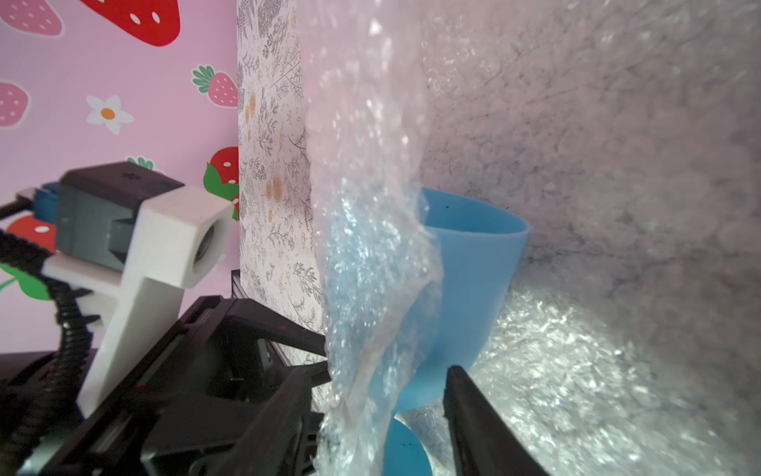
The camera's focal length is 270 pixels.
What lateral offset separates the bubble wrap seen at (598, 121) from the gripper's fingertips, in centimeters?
9 centimeters right.
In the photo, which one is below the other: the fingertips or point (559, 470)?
Point (559, 470).
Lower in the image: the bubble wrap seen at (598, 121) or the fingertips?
The fingertips.
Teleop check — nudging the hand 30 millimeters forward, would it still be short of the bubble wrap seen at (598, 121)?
Yes.
